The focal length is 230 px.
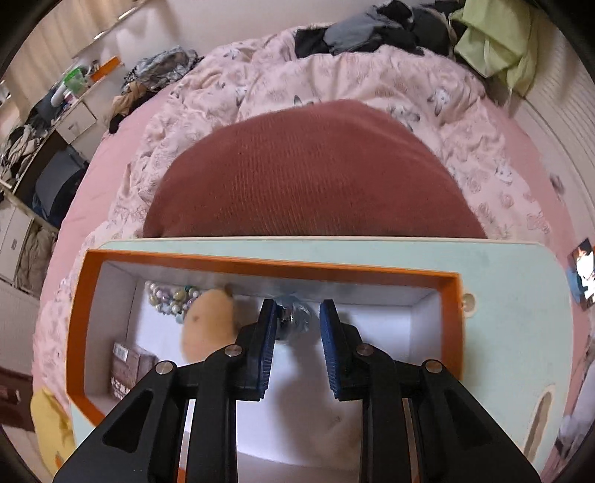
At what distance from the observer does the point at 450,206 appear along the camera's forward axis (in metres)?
0.148

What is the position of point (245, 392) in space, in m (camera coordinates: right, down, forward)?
(-0.016, 0.046, 0.061)

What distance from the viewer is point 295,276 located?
0.326 ft

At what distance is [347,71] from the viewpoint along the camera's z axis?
0.346m

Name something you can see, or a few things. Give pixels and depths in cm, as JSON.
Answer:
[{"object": "pink bed", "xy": [372, 93], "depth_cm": 33.6}]

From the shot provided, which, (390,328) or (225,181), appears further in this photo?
(225,181)

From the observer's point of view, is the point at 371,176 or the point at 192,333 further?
the point at 371,176

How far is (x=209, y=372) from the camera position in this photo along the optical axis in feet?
0.201

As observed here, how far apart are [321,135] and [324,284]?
0.129m

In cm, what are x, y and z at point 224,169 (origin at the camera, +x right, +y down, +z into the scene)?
(-5.6, -6.1, 16.5)

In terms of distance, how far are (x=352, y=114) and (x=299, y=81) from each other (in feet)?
0.840

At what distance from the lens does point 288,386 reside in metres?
0.123

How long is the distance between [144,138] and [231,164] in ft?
1.683

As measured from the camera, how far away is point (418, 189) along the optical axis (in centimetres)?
15.1

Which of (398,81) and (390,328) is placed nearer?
(390,328)

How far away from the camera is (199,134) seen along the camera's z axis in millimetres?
398

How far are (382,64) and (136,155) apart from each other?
0.609 meters

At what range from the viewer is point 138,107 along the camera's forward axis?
0.718 m
